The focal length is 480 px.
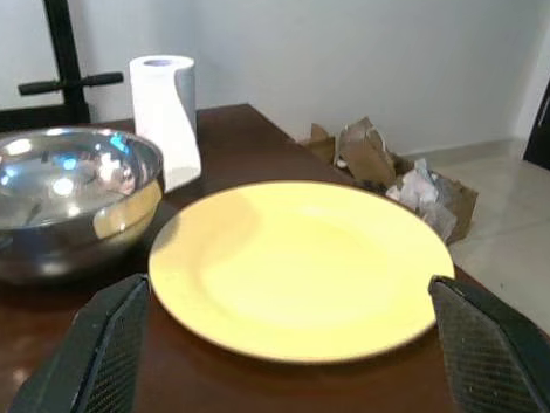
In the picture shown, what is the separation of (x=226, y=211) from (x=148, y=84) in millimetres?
177

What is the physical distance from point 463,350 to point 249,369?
0.579ft

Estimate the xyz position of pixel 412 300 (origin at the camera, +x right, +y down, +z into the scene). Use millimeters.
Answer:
(86, 59, 304)

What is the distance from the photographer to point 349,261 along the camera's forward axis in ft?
1.160

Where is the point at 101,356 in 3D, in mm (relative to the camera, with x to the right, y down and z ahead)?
(-28, 24, 75)

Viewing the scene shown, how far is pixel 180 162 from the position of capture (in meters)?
0.438

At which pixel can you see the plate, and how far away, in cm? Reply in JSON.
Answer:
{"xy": [302, 263], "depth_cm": 34.9}

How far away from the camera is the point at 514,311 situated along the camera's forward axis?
0.089 metres

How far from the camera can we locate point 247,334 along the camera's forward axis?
0.269m

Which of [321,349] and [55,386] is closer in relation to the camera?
[55,386]

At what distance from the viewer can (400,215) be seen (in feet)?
1.289

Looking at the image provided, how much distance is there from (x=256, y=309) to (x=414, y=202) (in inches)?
46.93

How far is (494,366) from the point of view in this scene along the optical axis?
83mm

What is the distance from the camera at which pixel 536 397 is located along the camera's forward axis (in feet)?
0.237

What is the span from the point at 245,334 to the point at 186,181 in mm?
207

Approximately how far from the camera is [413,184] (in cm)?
145.6

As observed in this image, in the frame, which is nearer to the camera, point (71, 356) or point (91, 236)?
point (71, 356)

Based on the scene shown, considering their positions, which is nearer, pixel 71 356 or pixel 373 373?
pixel 71 356
